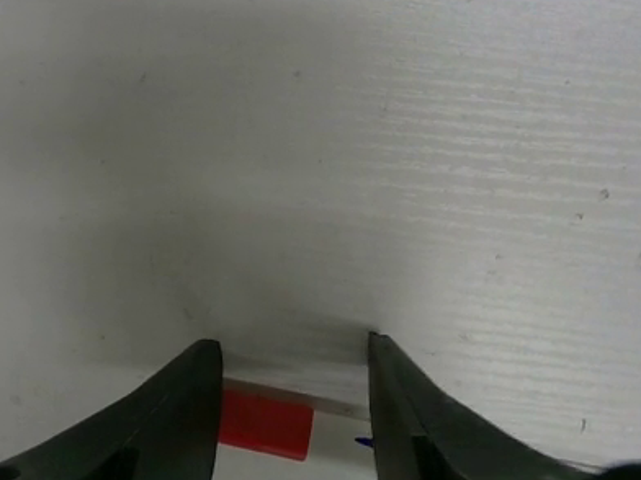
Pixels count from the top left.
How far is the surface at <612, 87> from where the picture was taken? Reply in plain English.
In this image, the depth of the surface at <612, 87> is roughly 131 millimeters.
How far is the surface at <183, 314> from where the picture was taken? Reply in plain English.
In this image, the depth of the surface at <183, 314> is roughly 148 millimeters.
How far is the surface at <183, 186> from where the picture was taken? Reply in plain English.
In this image, the depth of the surface at <183, 186> is roughly 138 millimeters.
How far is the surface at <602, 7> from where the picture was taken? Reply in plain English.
In this image, the depth of the surface at <602, 7> is roughly 126 millimeters.
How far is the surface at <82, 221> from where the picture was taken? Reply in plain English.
In this image, the depth of the surface at <82, 221> is roughly 140 millimeters.
